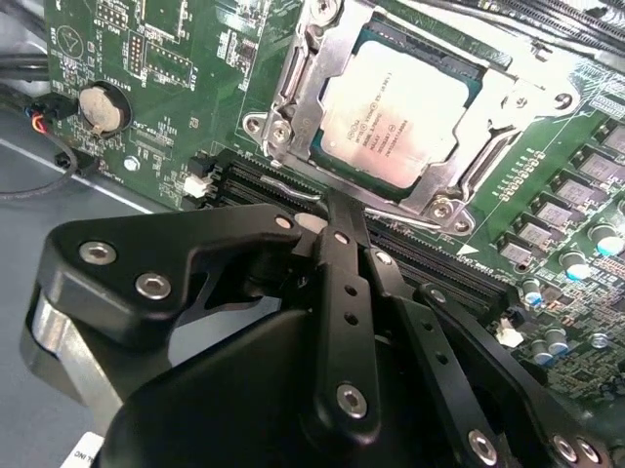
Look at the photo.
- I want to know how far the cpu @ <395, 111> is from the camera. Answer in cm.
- Somewhere near 13.4 cm.
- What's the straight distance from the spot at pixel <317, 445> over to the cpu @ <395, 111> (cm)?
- approx 10.8 cm
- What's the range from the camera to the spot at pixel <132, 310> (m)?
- It's roughly 0.066 m from the lens.
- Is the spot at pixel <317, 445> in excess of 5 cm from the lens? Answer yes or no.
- Yes.
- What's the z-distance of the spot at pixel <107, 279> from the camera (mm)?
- It's about 68 mm away.
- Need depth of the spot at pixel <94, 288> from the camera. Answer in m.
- About 0.066 m from the camera.
